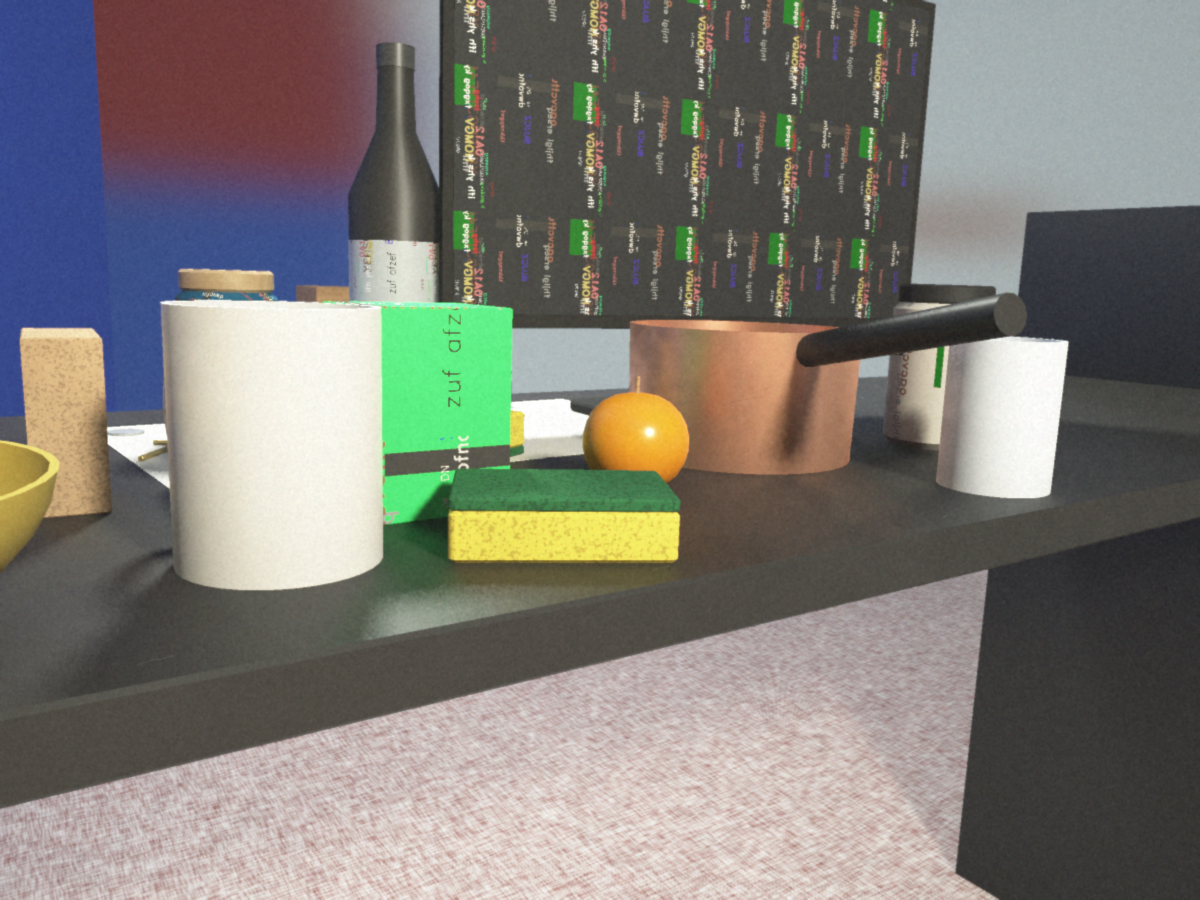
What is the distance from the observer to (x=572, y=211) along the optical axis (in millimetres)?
802

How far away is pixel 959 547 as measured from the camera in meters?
0.519

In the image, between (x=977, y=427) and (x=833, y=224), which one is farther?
(x=833, y=224)

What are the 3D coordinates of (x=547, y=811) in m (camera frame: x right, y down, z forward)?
(-0.105, 0.726, 1.909)

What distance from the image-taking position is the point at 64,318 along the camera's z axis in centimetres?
502.0

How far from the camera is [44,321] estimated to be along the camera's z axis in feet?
15.966

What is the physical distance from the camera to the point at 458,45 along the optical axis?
72.8 cm

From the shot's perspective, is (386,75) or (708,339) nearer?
(708,339)

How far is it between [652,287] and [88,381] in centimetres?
50.1

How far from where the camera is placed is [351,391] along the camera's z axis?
0.385 metres

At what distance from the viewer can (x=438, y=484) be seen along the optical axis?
49.3cm

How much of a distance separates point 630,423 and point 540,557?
145 mm

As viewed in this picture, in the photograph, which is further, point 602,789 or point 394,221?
point 602,789

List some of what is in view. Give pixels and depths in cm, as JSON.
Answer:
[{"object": "pot", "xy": [788, 379], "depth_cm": 62.8}, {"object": "mug", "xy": [273, 441], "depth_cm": 36.9}]

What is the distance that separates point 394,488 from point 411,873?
144.3 centimetres

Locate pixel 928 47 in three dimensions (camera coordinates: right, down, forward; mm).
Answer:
(339, -415, 980)

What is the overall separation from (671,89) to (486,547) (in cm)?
55.7

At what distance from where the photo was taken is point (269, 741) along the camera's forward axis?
314 millimetres
